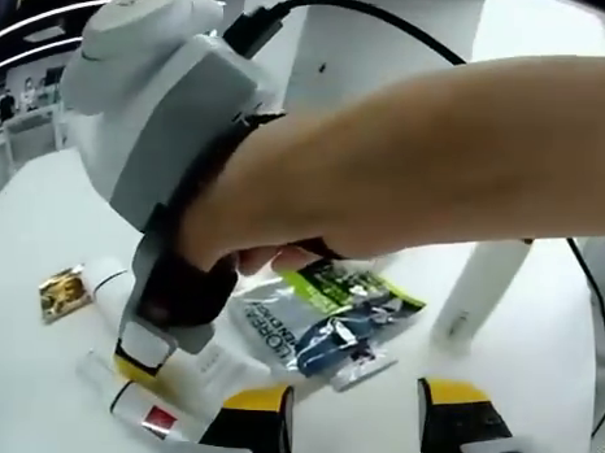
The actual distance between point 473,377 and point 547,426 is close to 9.3 cm.
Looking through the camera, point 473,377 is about 17.2 cm away.
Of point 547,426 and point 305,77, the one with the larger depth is point 305,77.
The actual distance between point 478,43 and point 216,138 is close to 277.7 cm.
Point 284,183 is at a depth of 6.6 cm.
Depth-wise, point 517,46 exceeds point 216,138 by 135.8 cm.
